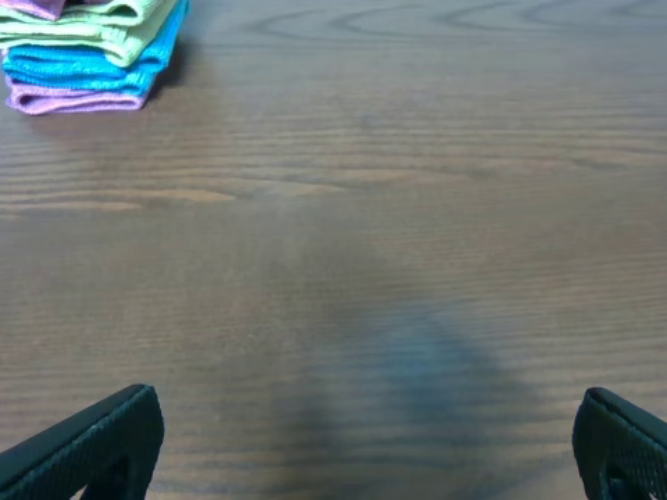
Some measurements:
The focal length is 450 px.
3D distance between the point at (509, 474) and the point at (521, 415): 2.7 cm
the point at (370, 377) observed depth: 22.0 cm
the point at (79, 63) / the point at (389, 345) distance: 31.0 cm
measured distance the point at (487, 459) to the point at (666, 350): 11.4 cm
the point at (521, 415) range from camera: 20.3 cm
